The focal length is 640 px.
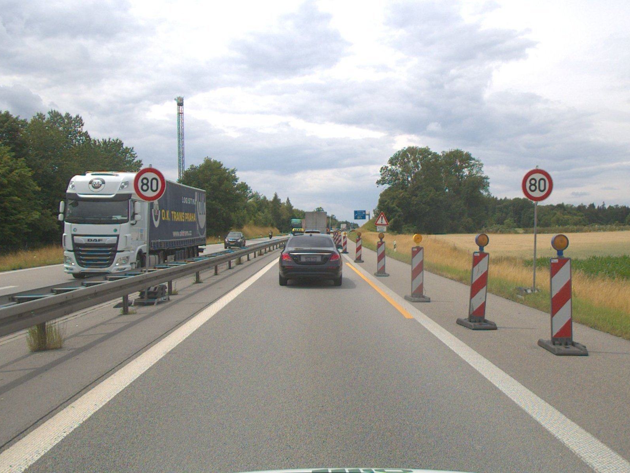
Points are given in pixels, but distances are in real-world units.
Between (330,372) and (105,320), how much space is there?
677cm

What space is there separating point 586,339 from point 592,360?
5.47 feet

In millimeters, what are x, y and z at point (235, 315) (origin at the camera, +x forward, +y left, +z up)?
(11596, 1442, -1377)

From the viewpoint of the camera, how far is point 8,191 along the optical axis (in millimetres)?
62933

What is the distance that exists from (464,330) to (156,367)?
5.14m

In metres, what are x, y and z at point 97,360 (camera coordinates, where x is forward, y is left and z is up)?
(7.84, 2.65, -1.44)

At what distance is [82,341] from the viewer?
970cm

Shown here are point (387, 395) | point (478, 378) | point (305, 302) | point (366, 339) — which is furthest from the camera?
point (305, 302)

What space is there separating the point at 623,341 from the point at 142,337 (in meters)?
7.00

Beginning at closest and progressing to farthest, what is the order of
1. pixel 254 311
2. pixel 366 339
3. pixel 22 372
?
pixel 22 372 < pixel 366 339 < pixel 254 311

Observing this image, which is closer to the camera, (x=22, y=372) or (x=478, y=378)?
(x=478, y=378)

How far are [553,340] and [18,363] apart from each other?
276 inches

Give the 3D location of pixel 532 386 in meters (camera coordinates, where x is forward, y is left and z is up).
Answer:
(6.40, -2.21, -1.45)

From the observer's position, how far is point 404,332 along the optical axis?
32.5ft

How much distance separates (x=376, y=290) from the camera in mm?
17016

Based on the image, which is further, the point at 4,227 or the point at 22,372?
the point at 4,227

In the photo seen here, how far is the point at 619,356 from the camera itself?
7954 millimetres

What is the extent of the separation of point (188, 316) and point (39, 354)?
10.1 feet

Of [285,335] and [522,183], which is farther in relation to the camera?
[522,183]

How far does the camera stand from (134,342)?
29.6 feet

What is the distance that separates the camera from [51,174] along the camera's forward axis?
73.6 m

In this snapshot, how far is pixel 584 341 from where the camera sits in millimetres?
8808

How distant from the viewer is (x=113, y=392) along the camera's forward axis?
6099 millimetres
